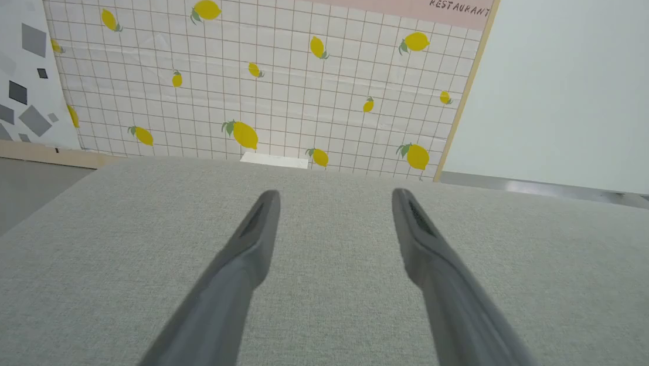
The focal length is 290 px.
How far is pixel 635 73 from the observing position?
99.3 centimetres

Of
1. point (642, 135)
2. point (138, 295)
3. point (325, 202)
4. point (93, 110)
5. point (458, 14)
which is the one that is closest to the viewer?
point (138, 295)

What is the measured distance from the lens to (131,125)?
2.969 ft

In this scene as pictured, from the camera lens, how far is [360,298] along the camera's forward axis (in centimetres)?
24.4

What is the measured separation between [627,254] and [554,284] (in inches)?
6.60

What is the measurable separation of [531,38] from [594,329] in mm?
1042

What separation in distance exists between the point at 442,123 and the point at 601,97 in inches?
27.59

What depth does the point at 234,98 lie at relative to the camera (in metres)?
0.867

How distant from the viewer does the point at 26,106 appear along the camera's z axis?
86.4cm

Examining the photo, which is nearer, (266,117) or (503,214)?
(503,214)

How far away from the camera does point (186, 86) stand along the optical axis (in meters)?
0.845

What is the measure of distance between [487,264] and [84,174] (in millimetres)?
1198

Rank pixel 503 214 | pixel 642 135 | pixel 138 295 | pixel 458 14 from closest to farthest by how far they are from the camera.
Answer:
pixel 138 295 → pixel 503 214 → pixel 458 14 → pixel 642 135

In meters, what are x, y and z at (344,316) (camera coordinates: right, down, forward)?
(0.016, 0.106, 0.230)

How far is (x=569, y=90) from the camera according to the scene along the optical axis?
1.026 m

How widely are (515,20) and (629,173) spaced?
916 millimetres

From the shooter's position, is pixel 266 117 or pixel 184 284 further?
pixel 266 117

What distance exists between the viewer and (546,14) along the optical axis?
2.964 feet

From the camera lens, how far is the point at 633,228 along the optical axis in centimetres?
42.2

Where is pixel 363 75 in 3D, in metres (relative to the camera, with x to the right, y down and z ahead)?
(0.113, -0.318, 0.836)

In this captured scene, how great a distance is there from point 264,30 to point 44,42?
63.7cm

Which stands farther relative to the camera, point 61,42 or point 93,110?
point 93,110

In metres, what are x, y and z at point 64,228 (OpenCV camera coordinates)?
(-0.271, 0.047, 0.288)
